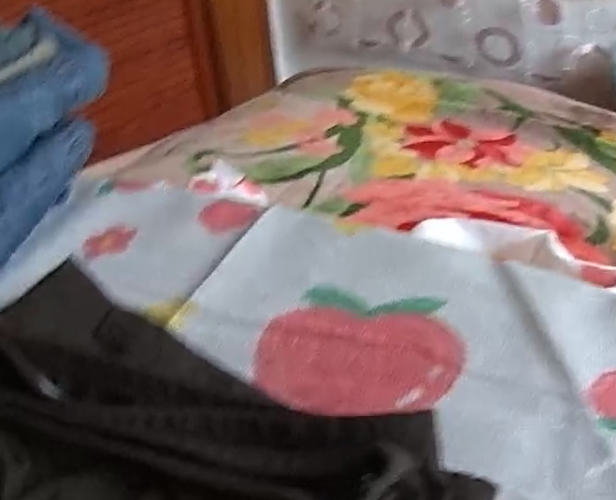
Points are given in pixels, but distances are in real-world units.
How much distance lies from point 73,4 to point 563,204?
87.6 cm

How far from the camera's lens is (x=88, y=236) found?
31.5 centimetres

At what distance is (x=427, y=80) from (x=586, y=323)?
110.5 centimetres

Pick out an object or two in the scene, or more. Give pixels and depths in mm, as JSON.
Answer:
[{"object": "pants", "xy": [107, 497], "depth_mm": 163}]

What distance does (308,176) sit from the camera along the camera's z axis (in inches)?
35.32

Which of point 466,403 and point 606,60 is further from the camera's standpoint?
point 606,60

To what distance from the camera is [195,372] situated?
203 millimetres

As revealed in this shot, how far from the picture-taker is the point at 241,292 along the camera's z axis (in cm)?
25.2

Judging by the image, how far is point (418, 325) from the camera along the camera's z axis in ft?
0.755

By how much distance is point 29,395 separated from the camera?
0.581 feet

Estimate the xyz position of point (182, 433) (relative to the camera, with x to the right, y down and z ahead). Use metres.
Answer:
(-0.039, 0.054, 0.170)

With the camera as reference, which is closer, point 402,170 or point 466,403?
point 466,403

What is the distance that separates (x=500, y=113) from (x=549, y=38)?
798mm

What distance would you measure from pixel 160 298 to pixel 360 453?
0.447ft

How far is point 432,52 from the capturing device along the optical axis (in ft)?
6.331

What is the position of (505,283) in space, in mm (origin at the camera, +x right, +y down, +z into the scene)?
(86, 13, 249)

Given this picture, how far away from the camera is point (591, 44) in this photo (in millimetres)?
1615

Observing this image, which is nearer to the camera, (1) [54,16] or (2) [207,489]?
(2) [207,489]
